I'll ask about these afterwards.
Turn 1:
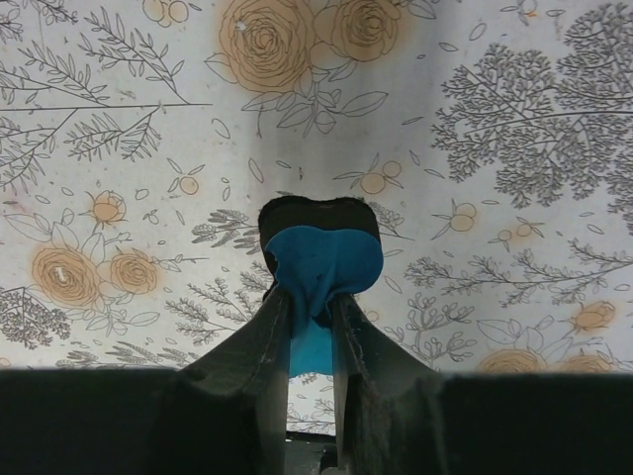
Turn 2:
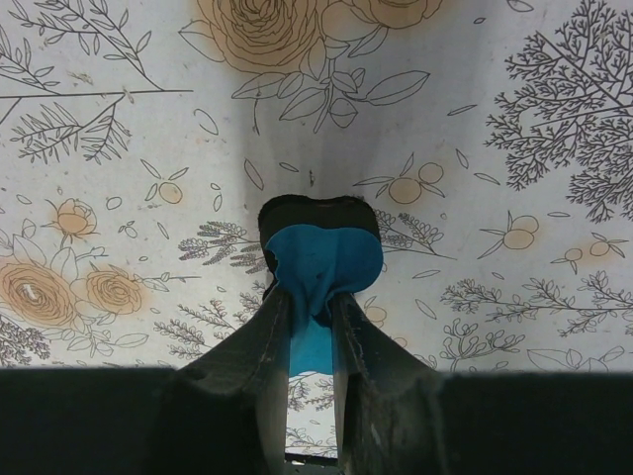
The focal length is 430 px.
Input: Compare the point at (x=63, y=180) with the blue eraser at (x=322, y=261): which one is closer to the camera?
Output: the blue eraser at (x=322, y=261)
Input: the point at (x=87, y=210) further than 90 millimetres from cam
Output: yes
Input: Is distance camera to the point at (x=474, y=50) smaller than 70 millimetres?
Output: no
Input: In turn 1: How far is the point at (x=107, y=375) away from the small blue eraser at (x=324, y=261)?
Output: 97 millimetres
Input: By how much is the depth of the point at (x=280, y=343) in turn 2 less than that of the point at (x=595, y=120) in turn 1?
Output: 89 millimetres
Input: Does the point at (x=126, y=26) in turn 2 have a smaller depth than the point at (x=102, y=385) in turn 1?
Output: no
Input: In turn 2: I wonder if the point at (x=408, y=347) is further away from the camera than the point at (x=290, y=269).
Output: yes
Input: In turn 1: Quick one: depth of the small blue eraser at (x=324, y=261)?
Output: 128 millimetres
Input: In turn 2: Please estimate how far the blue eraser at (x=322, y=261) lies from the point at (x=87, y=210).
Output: 109 millimetres
